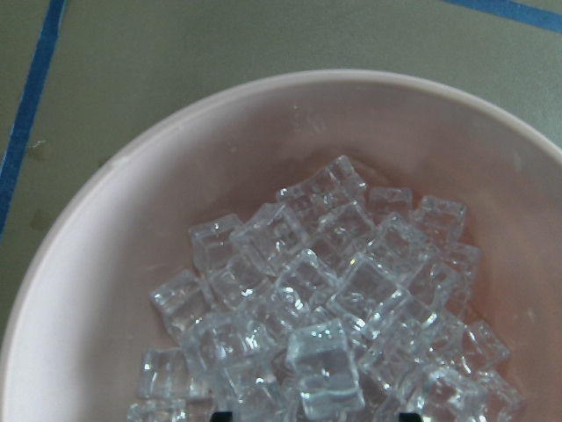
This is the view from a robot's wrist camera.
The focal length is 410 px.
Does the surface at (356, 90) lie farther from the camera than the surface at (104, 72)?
No.
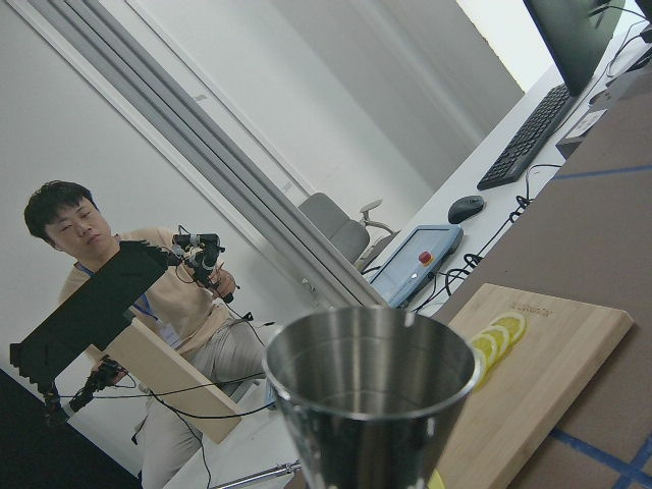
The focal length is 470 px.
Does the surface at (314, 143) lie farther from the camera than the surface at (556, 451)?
Yes.
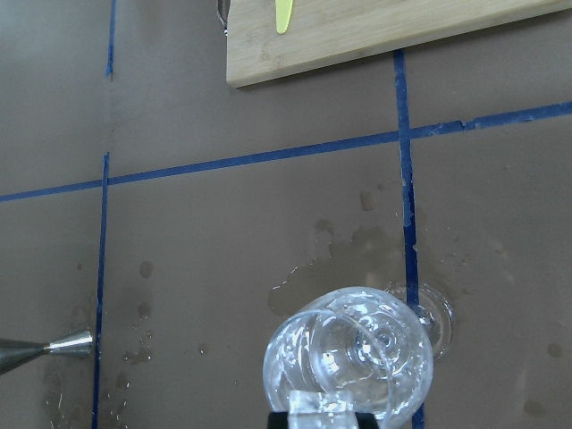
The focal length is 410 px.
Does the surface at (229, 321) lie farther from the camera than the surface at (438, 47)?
Yes.
